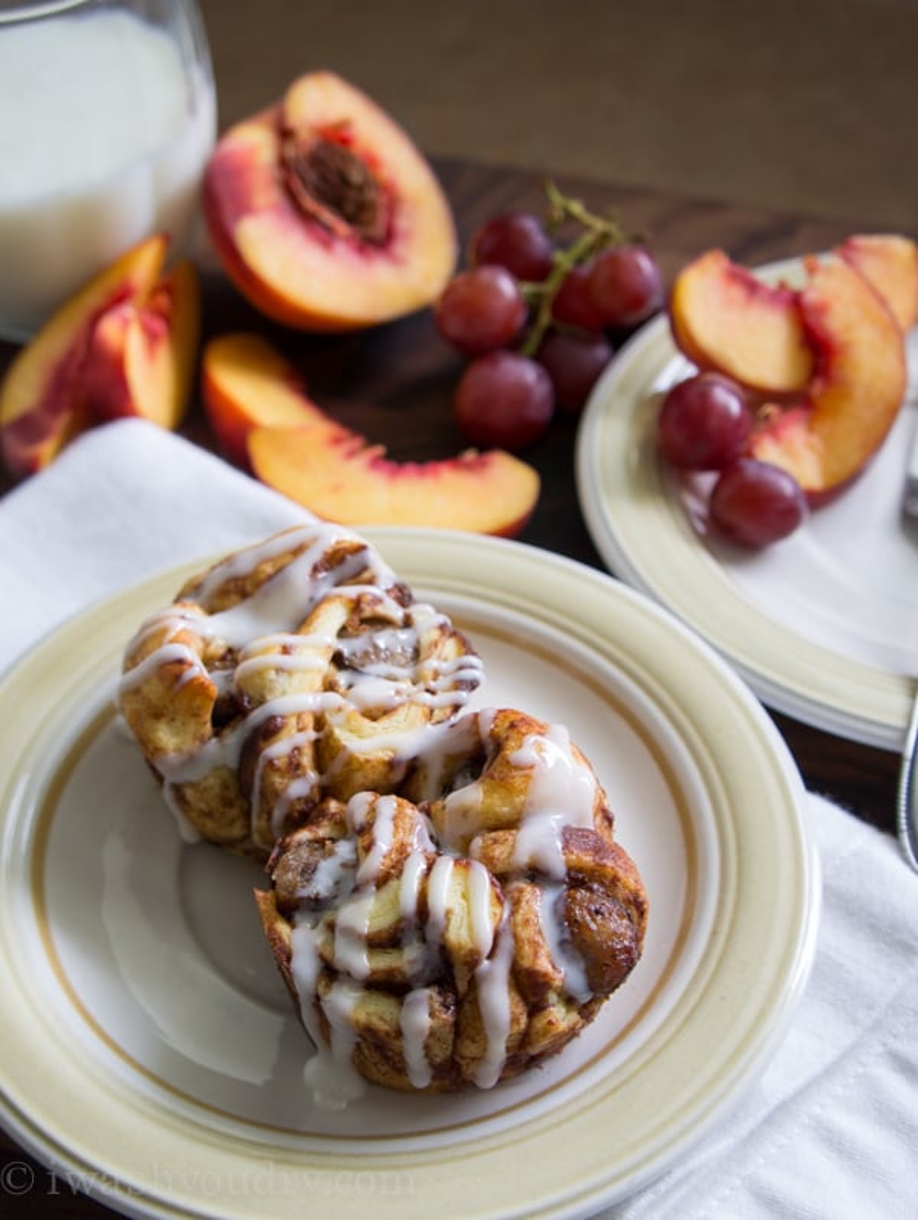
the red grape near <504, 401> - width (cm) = 2.6
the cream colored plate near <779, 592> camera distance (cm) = 53.2
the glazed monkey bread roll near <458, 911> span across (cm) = 7.1
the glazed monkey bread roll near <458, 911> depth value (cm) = 40.2
